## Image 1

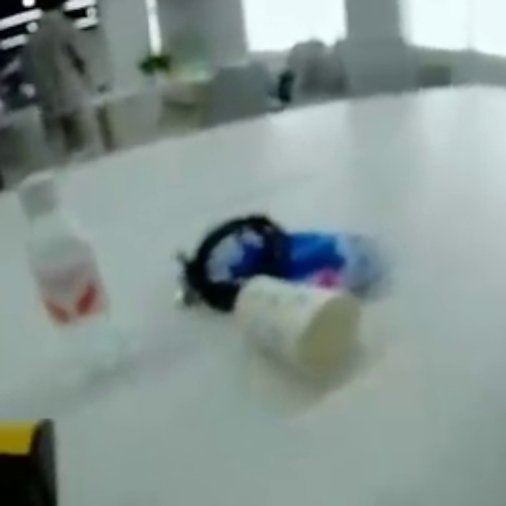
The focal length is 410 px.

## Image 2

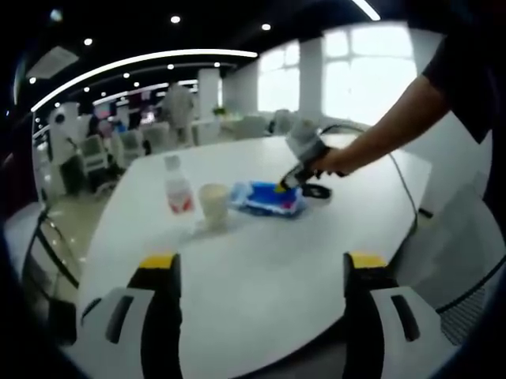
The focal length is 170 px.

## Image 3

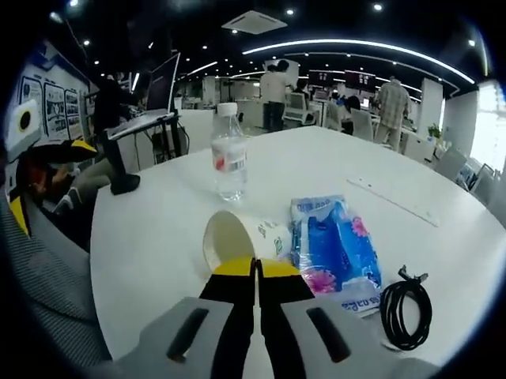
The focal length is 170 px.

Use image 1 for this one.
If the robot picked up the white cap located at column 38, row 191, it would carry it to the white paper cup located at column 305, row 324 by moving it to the right in the frame.
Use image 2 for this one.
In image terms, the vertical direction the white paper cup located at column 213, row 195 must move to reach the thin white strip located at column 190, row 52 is up.
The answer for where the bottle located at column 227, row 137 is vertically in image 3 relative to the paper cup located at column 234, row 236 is up.
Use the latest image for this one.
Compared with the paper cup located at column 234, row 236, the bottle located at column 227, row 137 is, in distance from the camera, farther.
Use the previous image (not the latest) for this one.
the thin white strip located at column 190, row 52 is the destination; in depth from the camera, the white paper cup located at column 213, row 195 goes farther
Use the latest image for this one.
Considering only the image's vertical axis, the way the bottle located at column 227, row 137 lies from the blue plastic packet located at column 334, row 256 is up.
